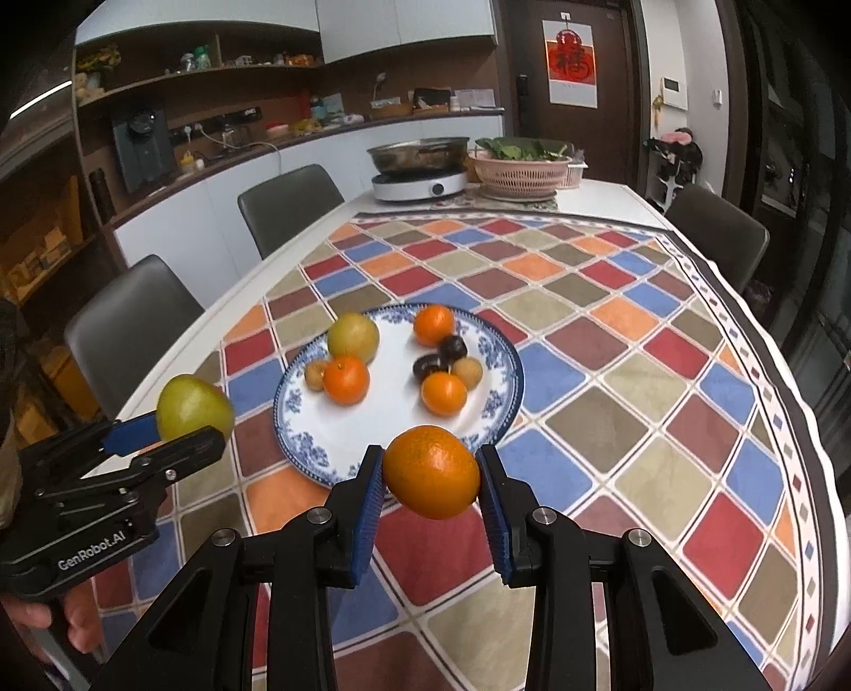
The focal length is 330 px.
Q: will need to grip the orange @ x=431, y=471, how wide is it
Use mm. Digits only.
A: 34
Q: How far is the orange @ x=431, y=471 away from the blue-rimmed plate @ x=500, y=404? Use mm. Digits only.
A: 150
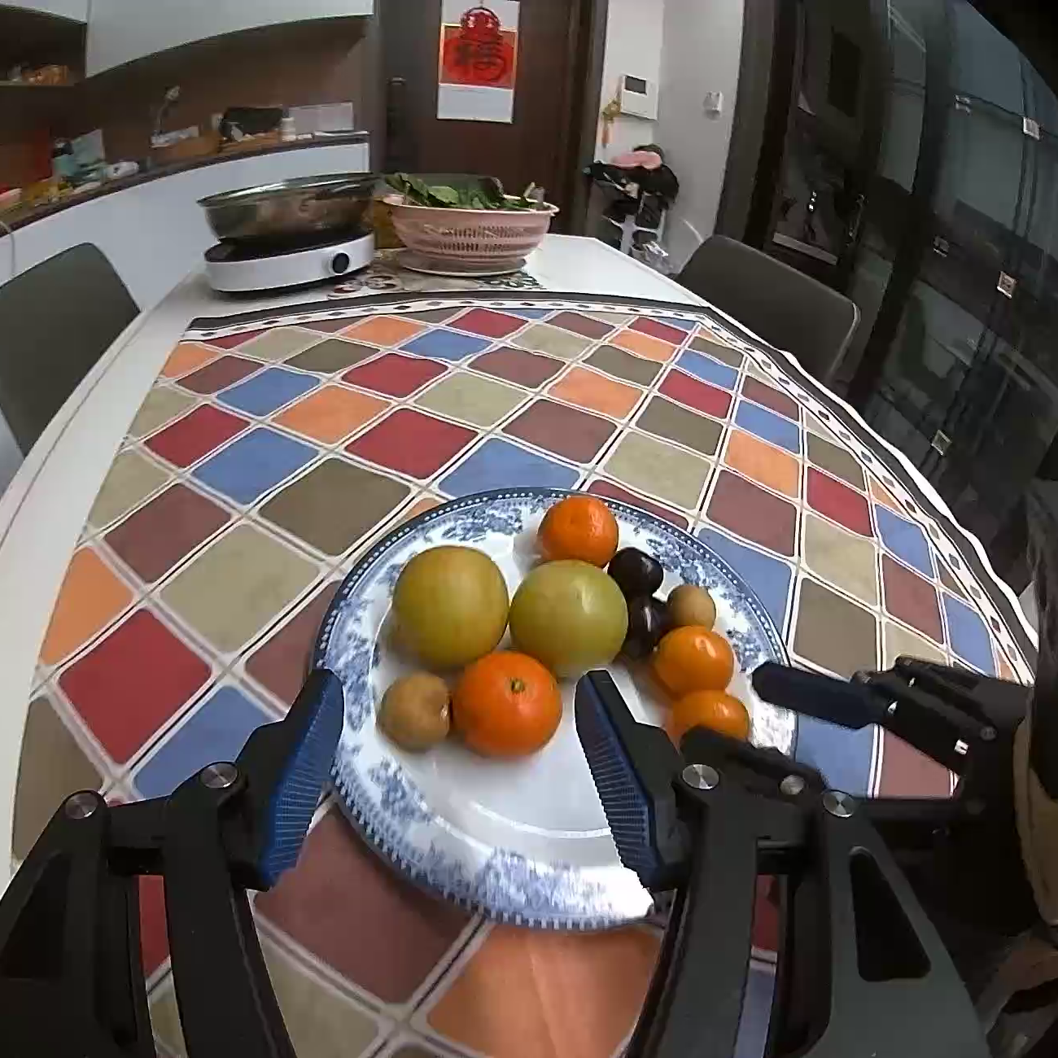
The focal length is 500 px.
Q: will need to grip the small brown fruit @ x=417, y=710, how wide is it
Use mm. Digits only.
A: 26
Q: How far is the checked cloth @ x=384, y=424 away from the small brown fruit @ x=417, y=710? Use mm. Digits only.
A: 226
